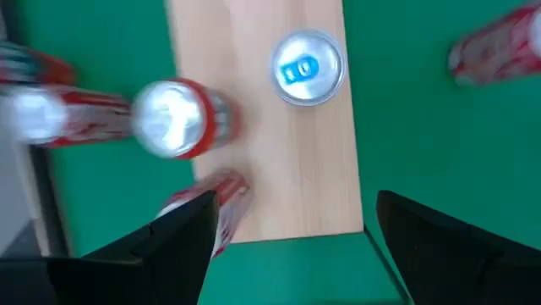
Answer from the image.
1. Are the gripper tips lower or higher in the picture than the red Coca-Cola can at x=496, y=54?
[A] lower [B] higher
A
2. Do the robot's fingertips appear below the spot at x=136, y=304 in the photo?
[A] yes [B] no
B
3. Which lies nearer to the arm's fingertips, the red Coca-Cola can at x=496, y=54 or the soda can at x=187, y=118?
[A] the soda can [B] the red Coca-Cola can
A
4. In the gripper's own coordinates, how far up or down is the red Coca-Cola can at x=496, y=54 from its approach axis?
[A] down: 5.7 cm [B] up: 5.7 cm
B
